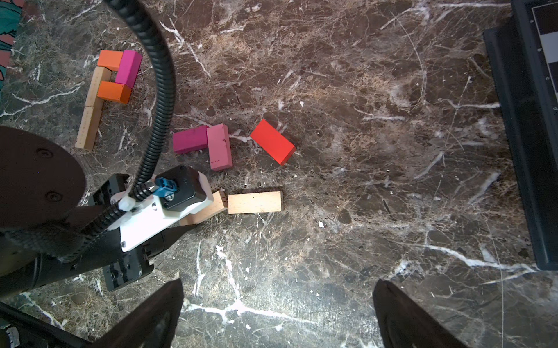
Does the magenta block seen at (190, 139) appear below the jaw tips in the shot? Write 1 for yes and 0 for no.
0
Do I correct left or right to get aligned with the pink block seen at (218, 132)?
left
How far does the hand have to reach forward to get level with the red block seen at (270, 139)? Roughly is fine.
198 mm
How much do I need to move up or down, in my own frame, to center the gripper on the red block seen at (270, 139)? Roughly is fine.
13 mm up
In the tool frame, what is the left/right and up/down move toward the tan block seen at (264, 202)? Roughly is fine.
17 mm left, then 53 mm down
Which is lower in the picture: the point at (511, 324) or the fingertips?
the point at (511, 324)
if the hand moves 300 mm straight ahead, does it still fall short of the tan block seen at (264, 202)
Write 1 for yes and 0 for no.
0
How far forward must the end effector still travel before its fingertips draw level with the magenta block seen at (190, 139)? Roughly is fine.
229 mm
